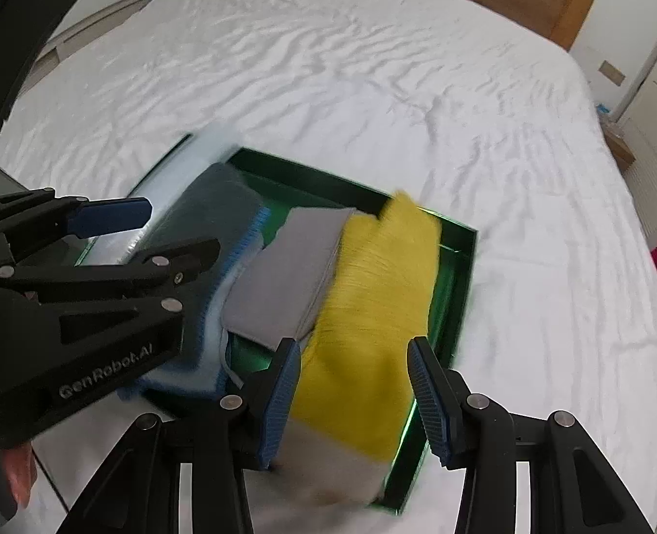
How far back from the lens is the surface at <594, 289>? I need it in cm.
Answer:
around 21 cm
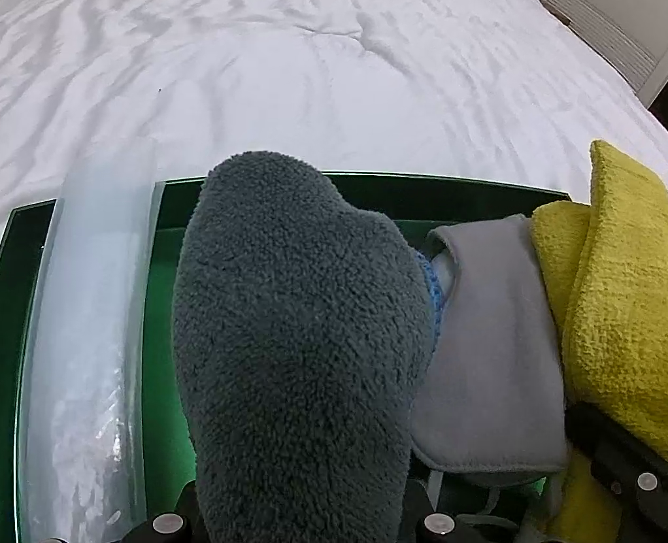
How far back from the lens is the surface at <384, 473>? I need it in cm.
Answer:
around 6 cm
